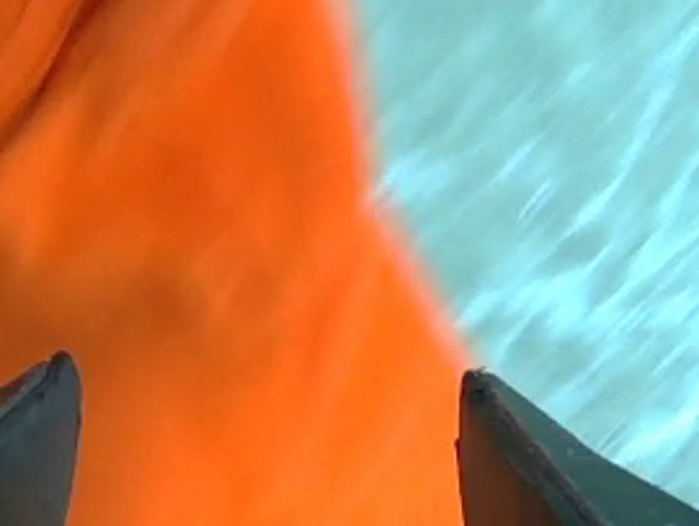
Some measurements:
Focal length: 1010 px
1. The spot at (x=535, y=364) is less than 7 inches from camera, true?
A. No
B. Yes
A
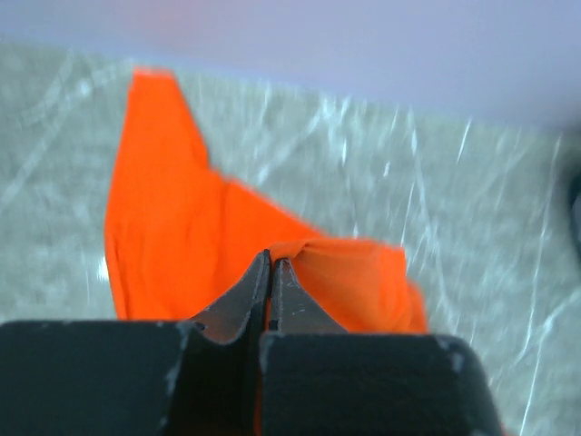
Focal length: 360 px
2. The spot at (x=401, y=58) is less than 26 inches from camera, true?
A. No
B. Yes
B
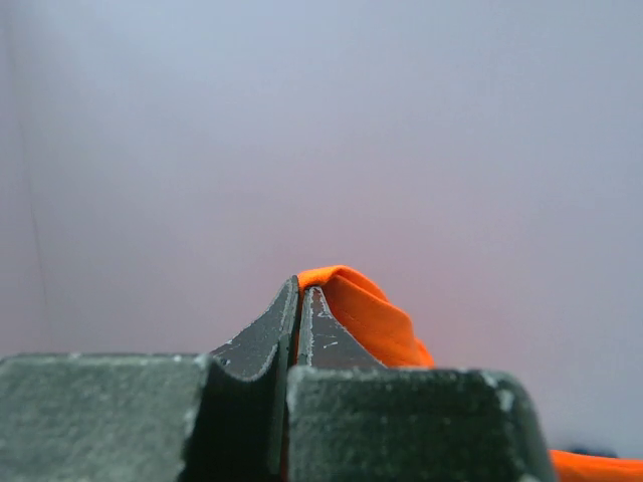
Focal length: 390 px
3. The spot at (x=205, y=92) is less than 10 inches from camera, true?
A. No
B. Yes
A
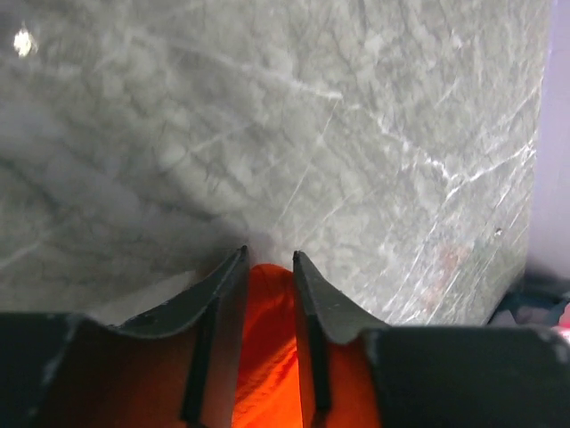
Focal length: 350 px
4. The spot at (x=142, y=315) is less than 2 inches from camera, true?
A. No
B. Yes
A
